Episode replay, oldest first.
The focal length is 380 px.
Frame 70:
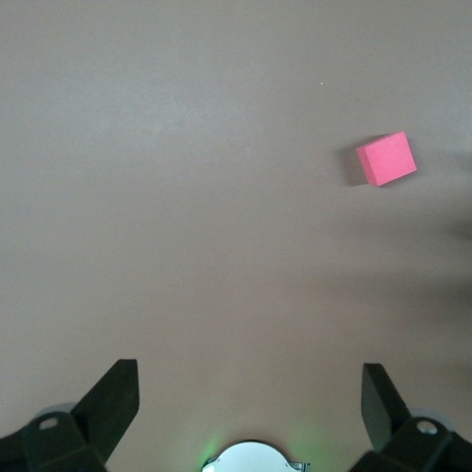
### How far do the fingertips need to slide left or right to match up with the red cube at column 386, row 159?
Right 6.6 inches.

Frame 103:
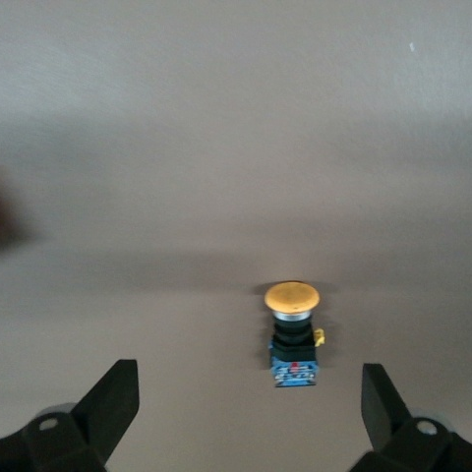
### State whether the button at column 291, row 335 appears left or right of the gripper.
Right.

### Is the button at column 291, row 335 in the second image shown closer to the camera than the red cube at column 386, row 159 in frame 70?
Yes.

